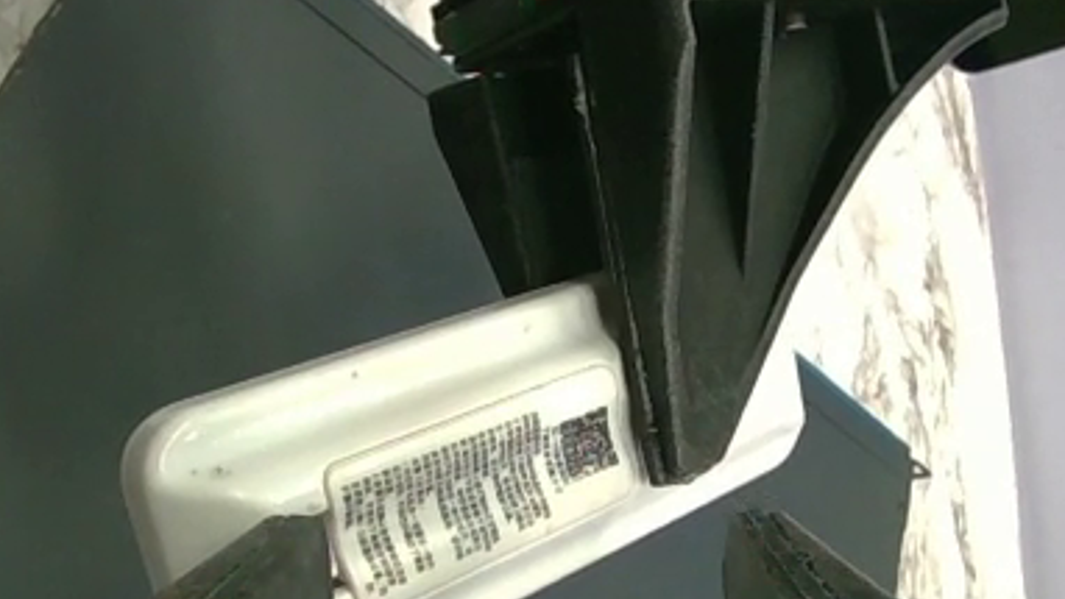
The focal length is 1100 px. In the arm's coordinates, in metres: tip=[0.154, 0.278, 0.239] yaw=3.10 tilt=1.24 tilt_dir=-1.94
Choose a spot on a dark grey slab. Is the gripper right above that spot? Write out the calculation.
Dark grey slab: pixel (202, 196)
Where the gripper would land: (434, 546)
Offset right in the image: about 0.031 m, after correcting for the viewing angle (in raw pixels, the point is left of the landing spot)
Offset up in the image: about 0.118 m
Image right, in the arm's axes = (cos(yaw), sin(yaw)) = (cos(3.10), sin(3.10)) = (-0.999, 0.042)
Image up, in the arm's axes = (-sin(yaw), cos(yaw)) = (-0.042, -0.999)
Move = offset right * image right + offset up * image up = 0.031 * (-0.999, 0.042) + 0.118 * (-0.042, -0.999) = (-0.036, -0.117) m
Target = tip + move = (0.154, 0.278) + (-0.036, -0.117) = (0.118, 0.161) m
Distance to move = sqrt((-0.036)^2 + (-0.117)^2) = 0.122 m
Lined up (within 0.02 m)? 0.122 >= 0.02, so no
